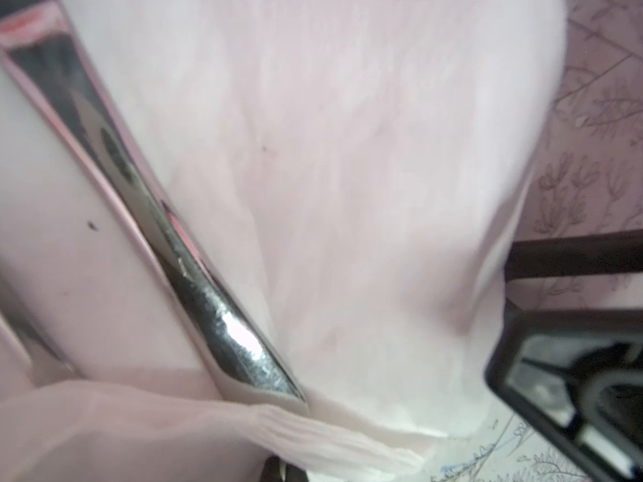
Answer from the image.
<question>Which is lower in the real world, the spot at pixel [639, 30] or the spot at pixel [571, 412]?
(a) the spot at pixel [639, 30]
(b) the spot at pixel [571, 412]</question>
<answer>a</answer>
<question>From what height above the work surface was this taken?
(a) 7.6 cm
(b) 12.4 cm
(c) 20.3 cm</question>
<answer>a</answer>
